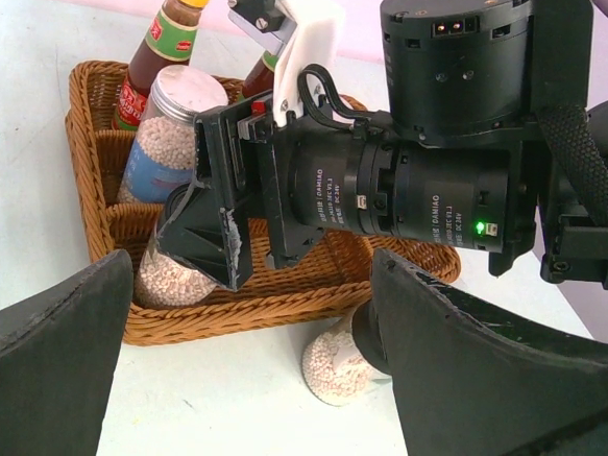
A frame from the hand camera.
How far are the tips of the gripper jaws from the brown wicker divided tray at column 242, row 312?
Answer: It's 214 mm.
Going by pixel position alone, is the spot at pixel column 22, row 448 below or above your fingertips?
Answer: In the camera image, the spot at pixel column 22, row 448 is below the fingertips.
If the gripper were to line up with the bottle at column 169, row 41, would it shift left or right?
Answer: Going by the photo, left.
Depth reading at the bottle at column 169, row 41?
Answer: About 376 mm.
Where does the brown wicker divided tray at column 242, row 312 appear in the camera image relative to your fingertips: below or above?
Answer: The brown wicker divided tray at column 242, row 312 appears below the fingertips in the camera image.
